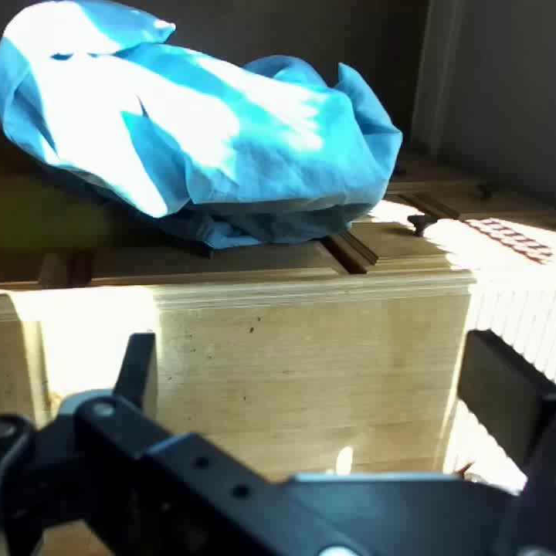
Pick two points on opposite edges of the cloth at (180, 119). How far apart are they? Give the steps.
Physical size ≈ 12.8 cm
Endpoints: (153, 220), (199, 53)
Size in the image = √((199 - 153)² + (220 - 53)²) = 173 px
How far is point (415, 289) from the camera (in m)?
0.489
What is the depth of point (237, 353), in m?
0.491
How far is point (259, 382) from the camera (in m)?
0.507
